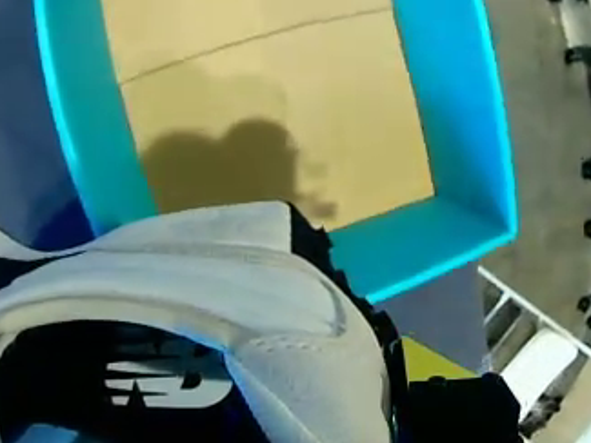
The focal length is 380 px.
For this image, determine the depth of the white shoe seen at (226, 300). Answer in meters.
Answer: Around 0.088 m
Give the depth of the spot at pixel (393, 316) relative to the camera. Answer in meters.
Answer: Around 0.452 m
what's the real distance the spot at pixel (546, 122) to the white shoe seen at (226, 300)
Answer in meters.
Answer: Around 1.603 m
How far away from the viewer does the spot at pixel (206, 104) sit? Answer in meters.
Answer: Around 0.343 m
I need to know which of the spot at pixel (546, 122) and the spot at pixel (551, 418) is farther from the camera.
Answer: The spot at pixel (551, 418)
